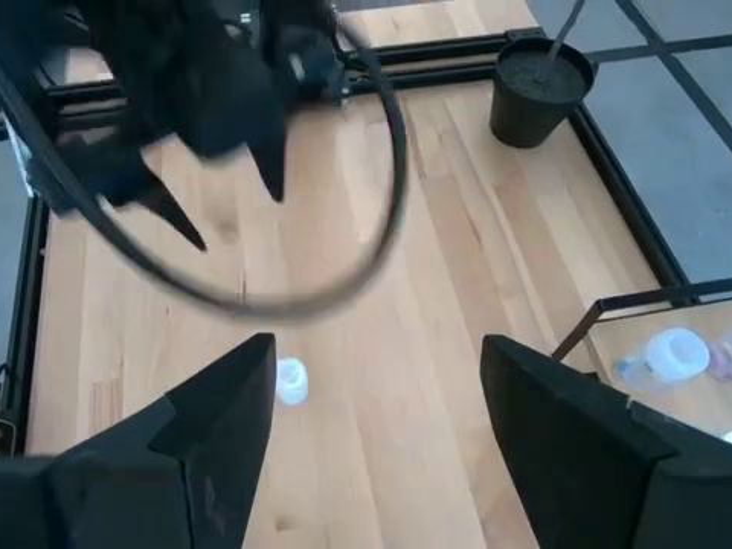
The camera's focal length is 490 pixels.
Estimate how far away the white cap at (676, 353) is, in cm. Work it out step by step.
True span ~ 3.3 cm
Opposite edges: (666, 330), (687, 379)
Apparent span = sqrt((687 - 666)**2 + (379 - 330)**2) = 53 px
Depth = focal length * true span / apparent span = 490 * 3.3 / 53 = 30.5 cm
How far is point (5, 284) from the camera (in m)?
1.53
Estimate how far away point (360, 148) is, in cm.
67.7
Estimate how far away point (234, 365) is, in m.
0.09
